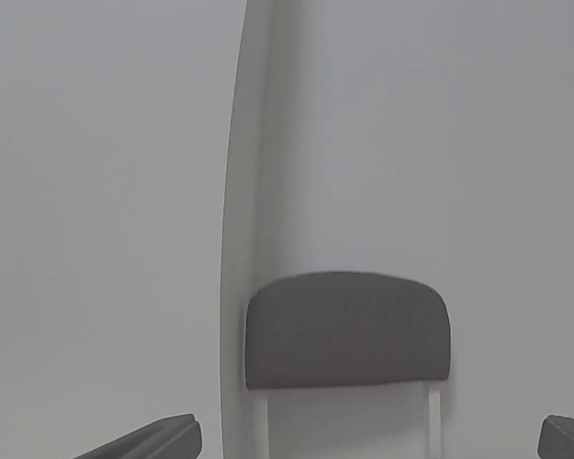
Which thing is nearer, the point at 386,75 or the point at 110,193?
the point at 110,193

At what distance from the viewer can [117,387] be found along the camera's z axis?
0.489 metres

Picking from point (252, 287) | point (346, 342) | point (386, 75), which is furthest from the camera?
point (386, 75)

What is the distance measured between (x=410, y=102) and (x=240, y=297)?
569 millimetres

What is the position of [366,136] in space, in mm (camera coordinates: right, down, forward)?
(169, -207, 801)

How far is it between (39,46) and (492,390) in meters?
1.114

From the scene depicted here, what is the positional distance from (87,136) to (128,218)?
0.481 feet

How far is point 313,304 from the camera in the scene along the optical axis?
63.5 centimetres

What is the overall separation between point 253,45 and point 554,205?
76.0 cm

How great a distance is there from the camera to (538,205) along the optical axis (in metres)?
0.759

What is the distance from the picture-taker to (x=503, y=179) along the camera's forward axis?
0.771 m

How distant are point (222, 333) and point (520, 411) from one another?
70.6 centimetres

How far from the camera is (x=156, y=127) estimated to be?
1.741 feet

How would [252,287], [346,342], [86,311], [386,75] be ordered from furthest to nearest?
[386,75], [252,287], [346,342], [86,311]

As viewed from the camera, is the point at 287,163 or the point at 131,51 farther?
the point at 287,163

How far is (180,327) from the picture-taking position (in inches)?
19.44

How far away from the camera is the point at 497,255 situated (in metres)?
0.752

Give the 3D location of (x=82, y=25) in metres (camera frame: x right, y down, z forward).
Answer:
(-0.351, -0.333, 0.560)

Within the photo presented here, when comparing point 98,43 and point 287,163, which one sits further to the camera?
point 287,163

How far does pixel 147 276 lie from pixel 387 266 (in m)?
0.475

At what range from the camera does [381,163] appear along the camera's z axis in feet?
2.598

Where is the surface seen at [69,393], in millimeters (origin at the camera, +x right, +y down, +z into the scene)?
(-323, 229, 494)

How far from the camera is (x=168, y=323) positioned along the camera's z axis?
0.496m
